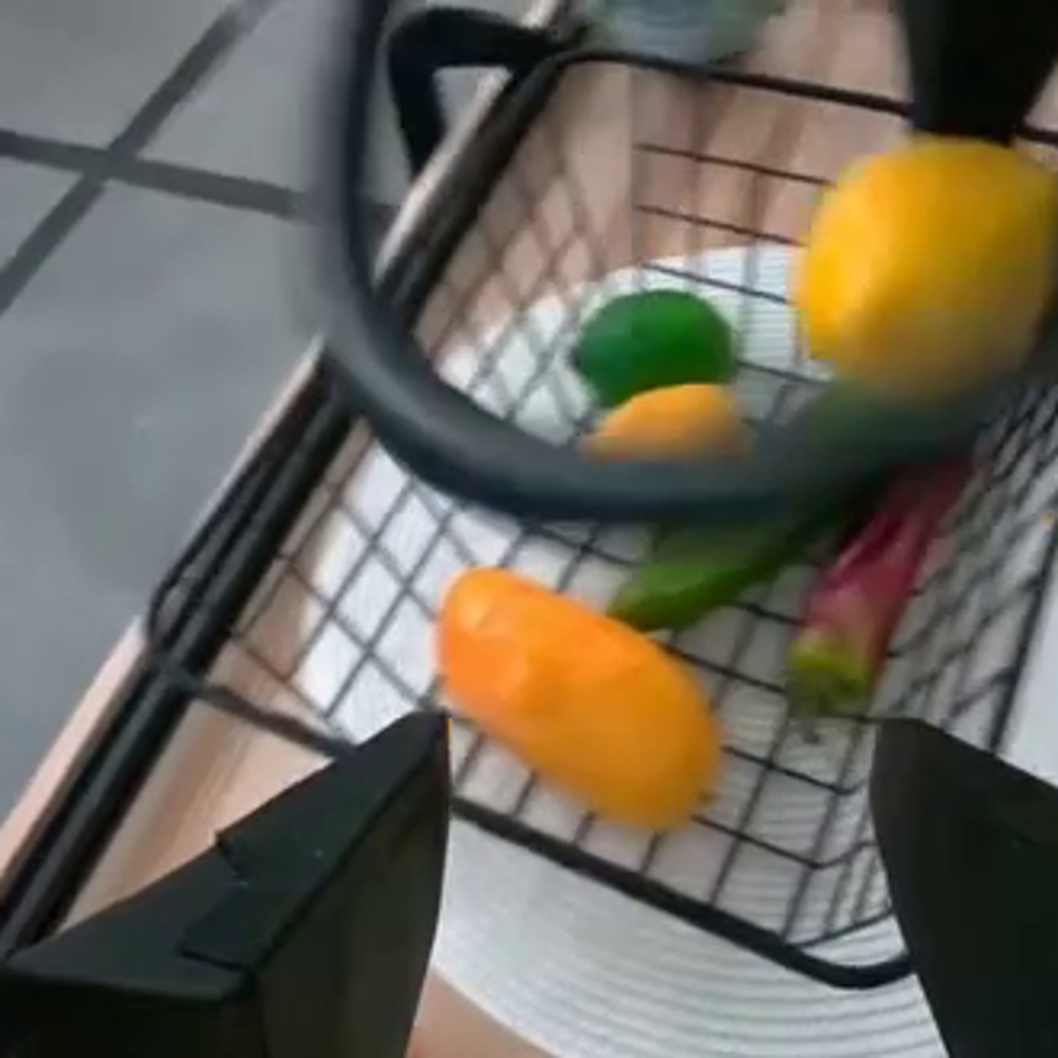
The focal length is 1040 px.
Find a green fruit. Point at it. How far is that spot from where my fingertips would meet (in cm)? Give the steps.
Where the fingertips would meet: at (684, 768), depth ≈ 11.0 cm
Green fruit: at (655, 341), depth ≈ 42.2 cm
Ahead = object depth - fingertip depth = 42.2 - 11.0 = 31.2 cm
Right of the fingertips ≈ 1.7 cm
Down from the fingertips ≈ -11.9 cm
Straight-line distance = sqrt(ahead^2 + right^2 + down^2) = sqrt(31.2^2 + 1.7^2 + (-11.9)^2) = 33.4 cm
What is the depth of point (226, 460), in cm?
163.6
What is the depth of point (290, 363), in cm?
171.9
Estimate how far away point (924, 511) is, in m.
0.381
